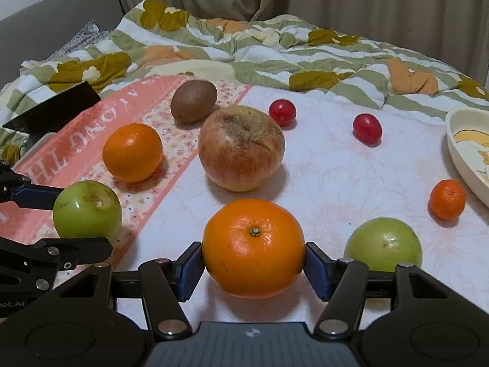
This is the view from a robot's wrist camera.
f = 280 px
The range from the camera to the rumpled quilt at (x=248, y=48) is 89.3 centimetres.
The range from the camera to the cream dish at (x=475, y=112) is 28.0 centimetres.
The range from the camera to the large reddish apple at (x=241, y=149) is 19.6 centimetres.
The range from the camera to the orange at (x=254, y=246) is 12.1 centimetres.
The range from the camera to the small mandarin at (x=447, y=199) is 19.2 centimetres.
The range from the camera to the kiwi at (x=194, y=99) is 29.7 centimetres.
